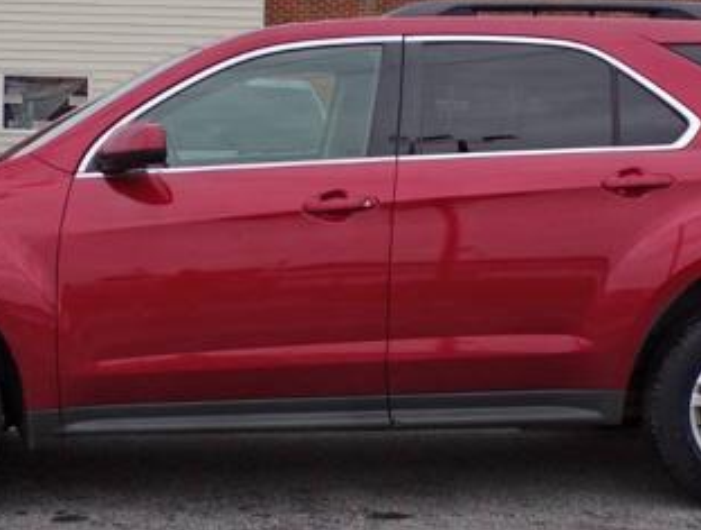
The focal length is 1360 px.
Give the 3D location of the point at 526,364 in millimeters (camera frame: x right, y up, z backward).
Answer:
(621, -352, -4829)

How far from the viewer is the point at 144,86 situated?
16.0ft

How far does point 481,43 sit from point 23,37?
18.7 meters

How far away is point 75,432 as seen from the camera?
15.4ft

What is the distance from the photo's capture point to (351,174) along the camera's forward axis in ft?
15.6

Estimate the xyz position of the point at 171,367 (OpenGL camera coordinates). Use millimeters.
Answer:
(-614, -351, -4656)

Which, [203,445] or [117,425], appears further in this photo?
[203,445]

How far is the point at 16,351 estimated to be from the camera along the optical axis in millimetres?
4615

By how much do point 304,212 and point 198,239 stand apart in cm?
38

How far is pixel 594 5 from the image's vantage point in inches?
207

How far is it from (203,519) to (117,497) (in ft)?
1.48

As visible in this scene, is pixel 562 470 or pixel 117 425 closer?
pixel 117 425

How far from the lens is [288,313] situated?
468cm

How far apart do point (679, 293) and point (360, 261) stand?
1150 millimetres

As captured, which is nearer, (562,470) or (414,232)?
(414,232)

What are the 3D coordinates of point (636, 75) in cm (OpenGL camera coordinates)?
(105, 70, -499)

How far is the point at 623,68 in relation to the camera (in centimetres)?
499

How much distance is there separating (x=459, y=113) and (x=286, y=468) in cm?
164

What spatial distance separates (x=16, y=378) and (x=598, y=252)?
82.4 inches

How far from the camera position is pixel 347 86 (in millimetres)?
4902

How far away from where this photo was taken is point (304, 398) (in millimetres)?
4755
